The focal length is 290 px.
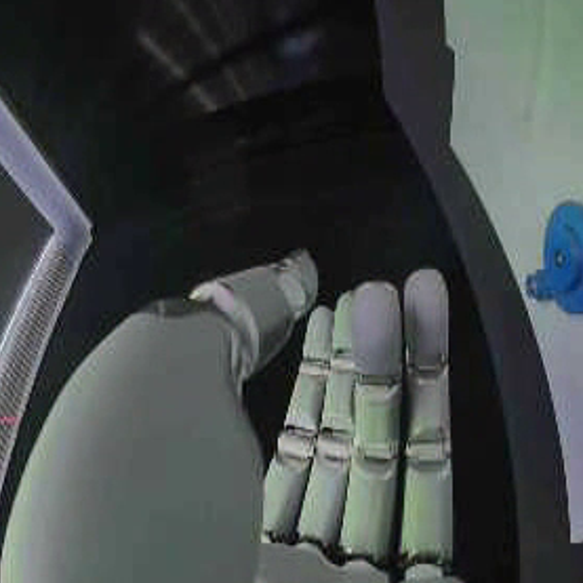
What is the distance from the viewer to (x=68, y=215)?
5.286 ft

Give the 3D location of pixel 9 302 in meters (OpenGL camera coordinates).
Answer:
(-1.616, 0.058, -1.147)

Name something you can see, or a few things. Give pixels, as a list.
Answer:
- blue gear [571, 257]

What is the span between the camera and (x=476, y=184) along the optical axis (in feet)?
1.068

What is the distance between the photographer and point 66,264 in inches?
60.93

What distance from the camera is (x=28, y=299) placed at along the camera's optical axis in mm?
1256

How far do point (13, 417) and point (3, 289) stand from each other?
2.035ft

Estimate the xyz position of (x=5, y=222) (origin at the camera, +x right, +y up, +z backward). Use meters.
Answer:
(-1.667, 0.465, -1.172)

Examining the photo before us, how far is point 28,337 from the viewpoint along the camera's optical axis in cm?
121.8

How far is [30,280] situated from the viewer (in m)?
1.290

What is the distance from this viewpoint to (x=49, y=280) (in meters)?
1.411

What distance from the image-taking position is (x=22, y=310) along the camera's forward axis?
1208mm

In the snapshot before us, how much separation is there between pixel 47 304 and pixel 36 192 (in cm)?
63.0
